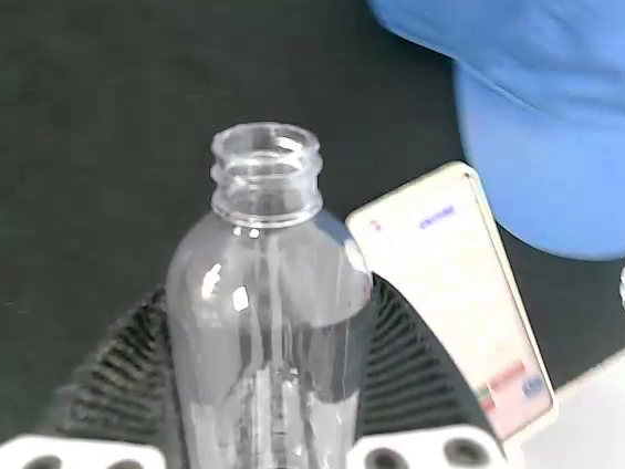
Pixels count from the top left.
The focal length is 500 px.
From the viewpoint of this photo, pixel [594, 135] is 0.283 m away.
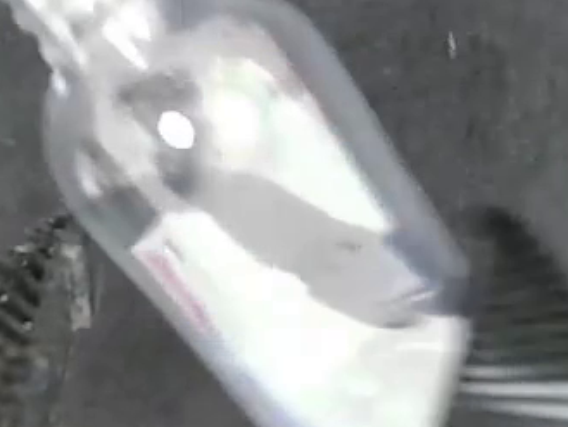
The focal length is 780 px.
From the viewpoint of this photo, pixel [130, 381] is 0.163 m away.
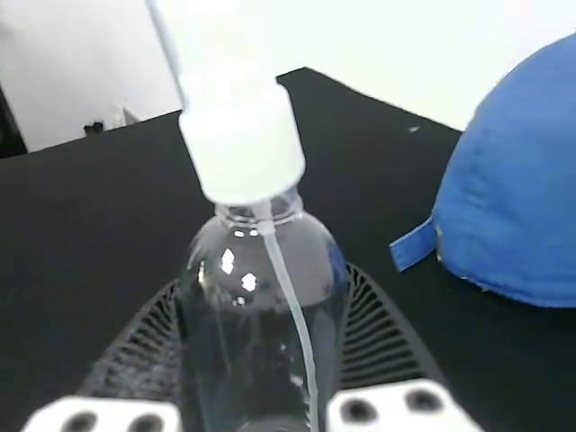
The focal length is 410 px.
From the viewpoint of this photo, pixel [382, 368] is 0.087 m away.
